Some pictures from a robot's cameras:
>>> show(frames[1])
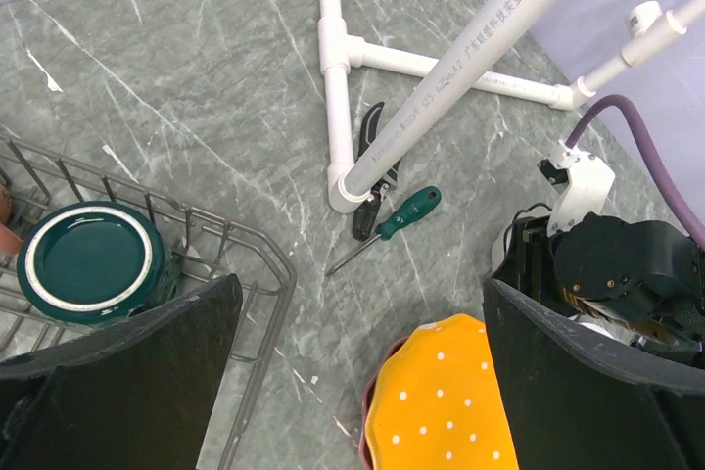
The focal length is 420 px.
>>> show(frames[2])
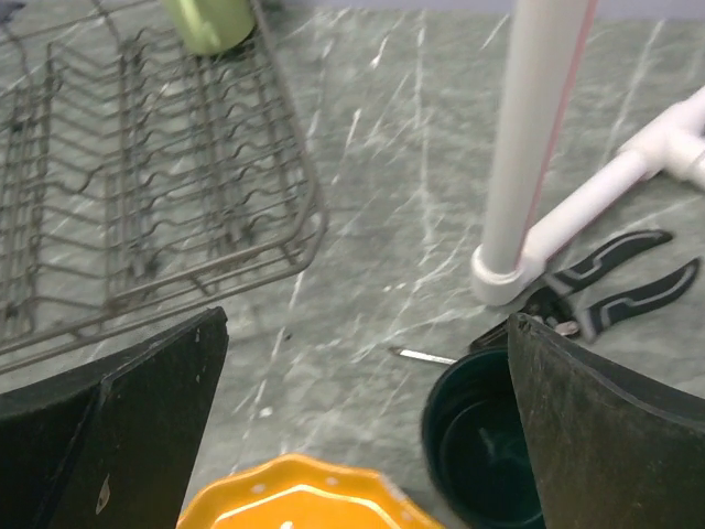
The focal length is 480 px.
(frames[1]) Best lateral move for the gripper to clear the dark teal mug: right.
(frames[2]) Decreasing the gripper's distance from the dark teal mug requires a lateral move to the right.
